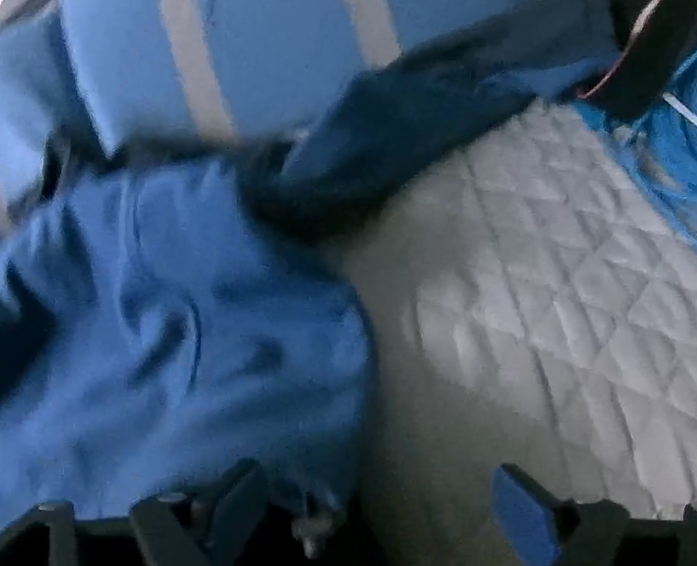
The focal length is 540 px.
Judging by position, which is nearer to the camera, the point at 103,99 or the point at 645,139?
the point at 645,139

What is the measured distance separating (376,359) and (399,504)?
0.318ft

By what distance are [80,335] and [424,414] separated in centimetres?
30.6

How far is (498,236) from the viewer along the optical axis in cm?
38.4

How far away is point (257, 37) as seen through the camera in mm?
587

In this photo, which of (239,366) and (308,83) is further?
(308,83)

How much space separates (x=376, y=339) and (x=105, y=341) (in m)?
0.226

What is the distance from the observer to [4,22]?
2.232 feet

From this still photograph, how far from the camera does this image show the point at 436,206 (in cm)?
43.5

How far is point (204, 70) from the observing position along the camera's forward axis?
23.99 inches

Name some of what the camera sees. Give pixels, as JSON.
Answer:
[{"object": "small drawstring toggle", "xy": [313, 528]}]

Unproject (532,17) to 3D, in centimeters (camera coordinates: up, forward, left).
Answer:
(26.1, 45.9, -17.0)

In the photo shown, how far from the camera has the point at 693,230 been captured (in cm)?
33.0

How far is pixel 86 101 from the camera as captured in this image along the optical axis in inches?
25.72

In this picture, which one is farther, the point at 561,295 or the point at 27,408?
the point at 27,408

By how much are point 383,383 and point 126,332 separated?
0.704 ft

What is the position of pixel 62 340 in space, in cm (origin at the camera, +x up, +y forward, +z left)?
(-4.4, 43.2, 25.3)

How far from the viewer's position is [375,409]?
30.9cm
